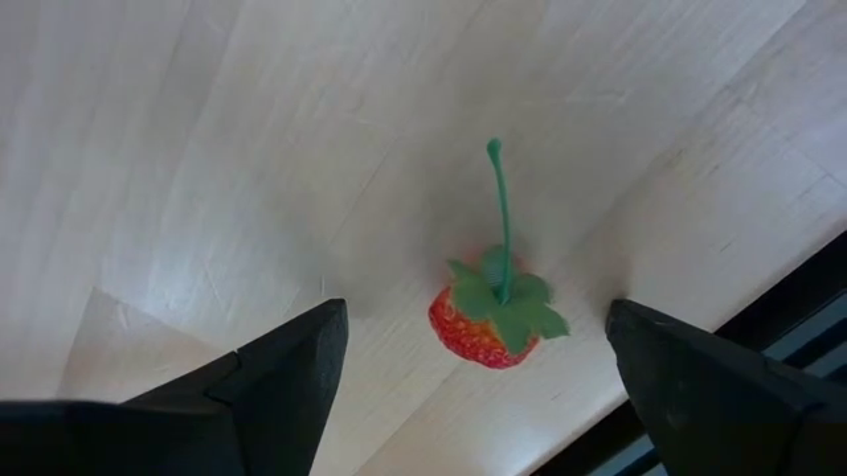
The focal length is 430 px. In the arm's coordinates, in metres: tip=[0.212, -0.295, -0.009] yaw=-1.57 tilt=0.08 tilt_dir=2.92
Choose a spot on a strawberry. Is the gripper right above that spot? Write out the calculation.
Strawberry: at (492, 317)
Where the gripper would land: (466, 317)
Gap right in the picture ~ 0.005 m
Gap up in the picture ~ 0.009 m
Picture right, in the arm's axes = (cos(yaw), sin(yaw)) = (cos(-1.57), sin(-1.57)) = (0.001, -1.000)
Picture up, in the arm's axes = (-sin(yaw), cos(yaw)) = (1.000, 0.001)
Move = gap right * picture right + gap up * picture up = 0.005 * (0.001, -1.000) + 0.009 * (1.000, 0.001) = (0.009, -0.005) m
Target = tip + move = (0.212, -0.295) + (0.009, -0.005) = (0.221, -0.300) m
Length of the move = sqrt(0.009**2 + (-0.005)**2) = 0.010 m
Lined up (within 0.02 m)? 0.010 < 0.02, so yes
